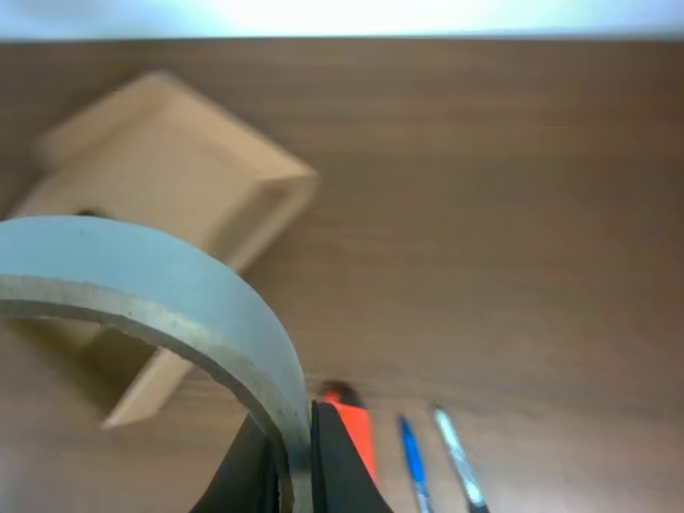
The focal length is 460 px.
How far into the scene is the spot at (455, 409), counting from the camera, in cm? Depth: 45.8 cm.
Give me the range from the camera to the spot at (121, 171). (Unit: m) The camera is 0.432 m from the spot at (121, 171).
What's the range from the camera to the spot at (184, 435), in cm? 44.3 cm or so.
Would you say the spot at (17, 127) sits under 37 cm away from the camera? no
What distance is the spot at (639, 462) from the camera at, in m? Close to 0.453 m.
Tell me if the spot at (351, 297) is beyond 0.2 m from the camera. yes
